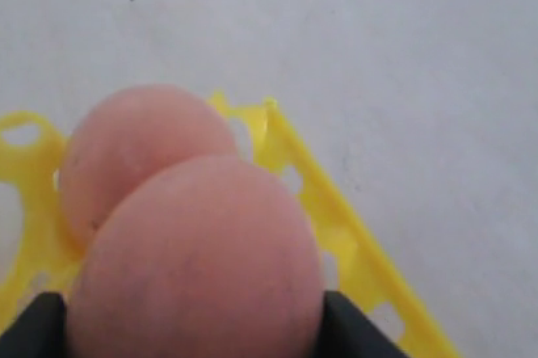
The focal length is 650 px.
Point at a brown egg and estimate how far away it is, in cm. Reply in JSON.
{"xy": [193, 312], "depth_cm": 9.4}
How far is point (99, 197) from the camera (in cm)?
13.7
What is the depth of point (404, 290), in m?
0.164
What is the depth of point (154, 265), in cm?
9.7
